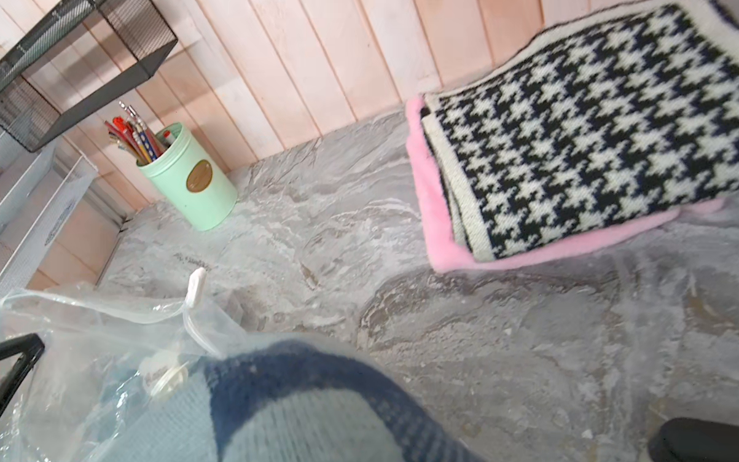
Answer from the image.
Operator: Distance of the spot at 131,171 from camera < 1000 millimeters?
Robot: Yes.
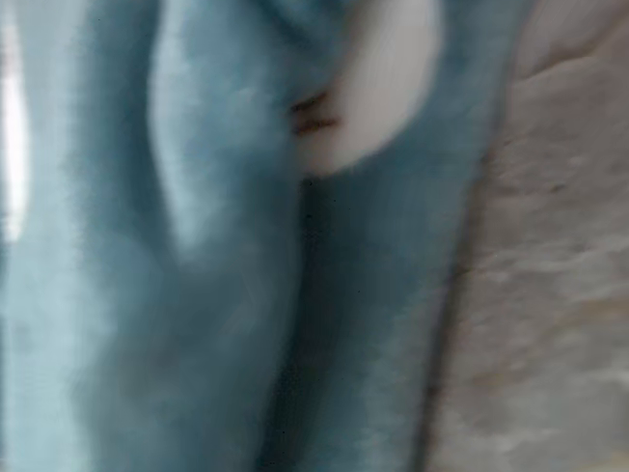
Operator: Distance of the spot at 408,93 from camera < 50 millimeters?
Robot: No.
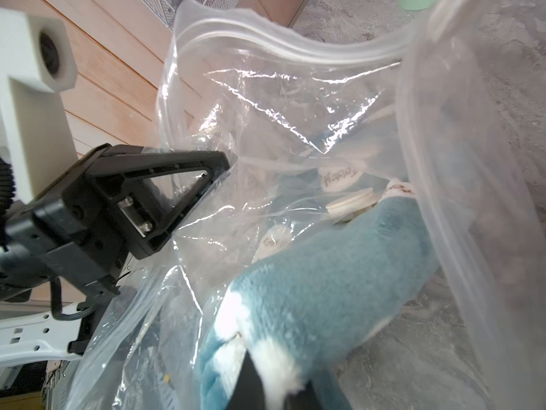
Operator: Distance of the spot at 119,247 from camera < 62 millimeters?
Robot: No.
